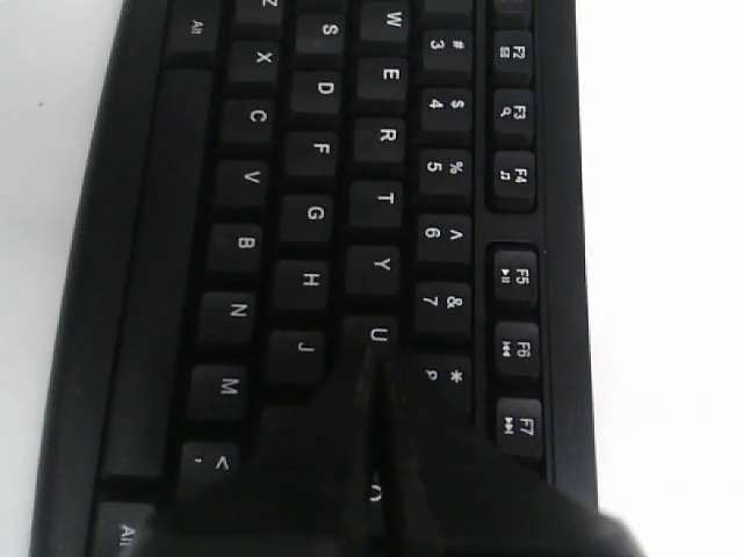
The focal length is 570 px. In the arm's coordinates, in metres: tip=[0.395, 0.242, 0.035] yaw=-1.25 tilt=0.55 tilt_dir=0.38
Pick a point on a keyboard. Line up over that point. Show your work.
Keyboard: at (323, 176)
Spot straight below the gripper: (377, 408)
Offset right in the picture: about -0.016 m
Offset up in the picture: about 0.062 m
Picture right, in the arm's axes = (cos(yaw), sin(yaw)) = (cos(-1.25), sin(-1.25)) = (0.315, -0.949)
Picture up, in the arm's axes = (-sin(yaw), cos(yaw)) = (0.949, 0.315)
Move = offset right * picture right + offset up * picture up = -0.016 * (0.315, -0.949) + 0.062 * (0.949, 0.315) = (0.054, 0.035) m
New position = tip + move = (0.395, 0.242) + (0.054, 0.035) = (0.449, 0.277) m
Distance to move = sqrt(0.054^2 + 0.035^2) = 0.064 m
Lined up already (within 0.02 m)? 0.064 >= 0.02, so no
